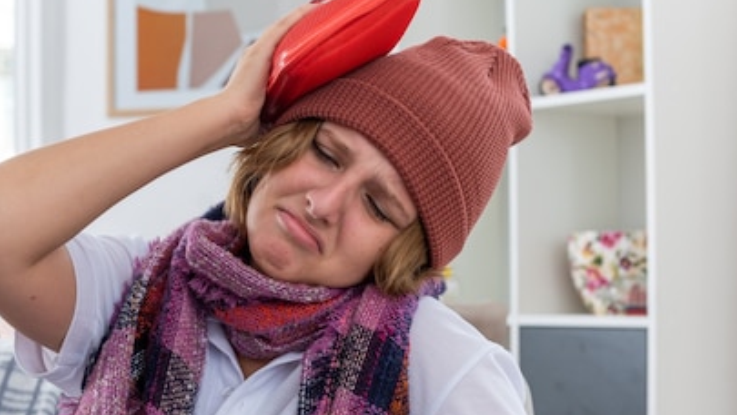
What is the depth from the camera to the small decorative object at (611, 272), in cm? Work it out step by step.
Edges: (607, 230), (607, 315)
Real size across the view ≈ 16.1 cm
Size in the image = 315 − 230 = 85 px
Focal length ≈ 1250 px
Depth = focal length × real size ÷ size in the image = 1250 × 16.1 ÷ 85 = 236.8 cm
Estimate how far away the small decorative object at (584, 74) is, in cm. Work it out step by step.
Edges: (539, 83), (615, 74)
Real size across the view ≈ 15.1 cm
Size in the image = √((615 − 539)² + (83 − 74)²) = 77 px
Depth = focal length × real size ÷ size in the image = 1250 × 15.1 ÷ 77 = 245.1 cm
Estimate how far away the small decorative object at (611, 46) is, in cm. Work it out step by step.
Edges: (617, 7), (617, 84)
Real size across the view ≈ 15.2 cm
Size in the image = 84 − 7 = 77 px
Depth = focal length × real size ÷ size in the image = 1250 × 15.2 ÷ 77 = 246.8 cm
